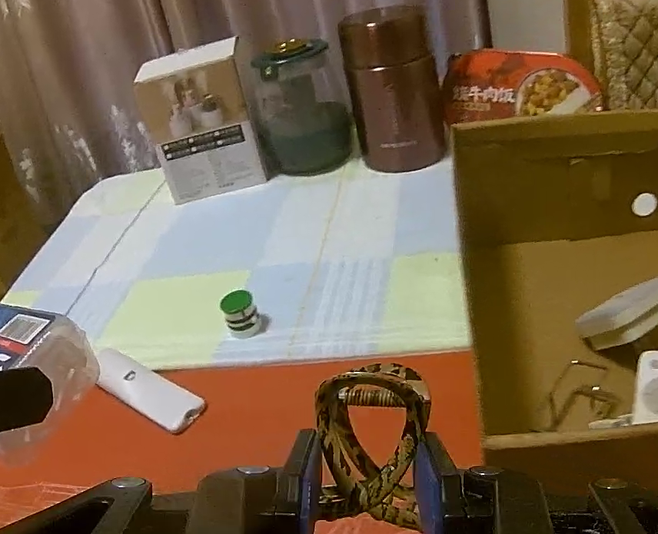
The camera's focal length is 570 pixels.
The spot at pixel 589,130 sits 17.8in from the camera.
Of the two, the spot at pixel 586,109 and the spot at pixel 619,386, the one nearest the camera is the spot at pixel 619,386.
The spot at pixel 643,241 is at a depth of 19.3in.
The range from the camera to the spot at pixel 561,216 is 19.9in.
